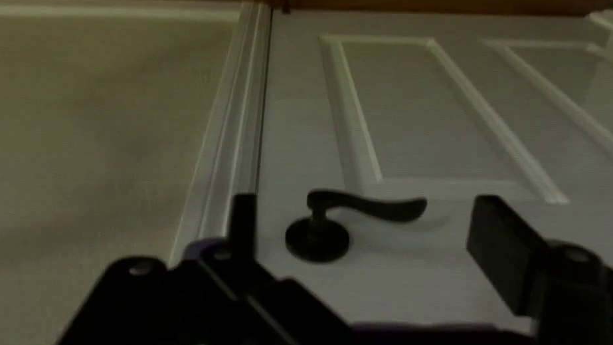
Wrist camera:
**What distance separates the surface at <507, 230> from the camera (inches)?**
approx. 5.7 inches

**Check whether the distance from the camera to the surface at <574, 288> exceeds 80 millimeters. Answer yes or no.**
yes

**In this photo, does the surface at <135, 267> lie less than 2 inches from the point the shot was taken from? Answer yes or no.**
no

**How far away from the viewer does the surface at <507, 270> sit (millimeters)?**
approx. 144 millimeters

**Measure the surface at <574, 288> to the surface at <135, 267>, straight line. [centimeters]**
approx. 9.4 centimeters

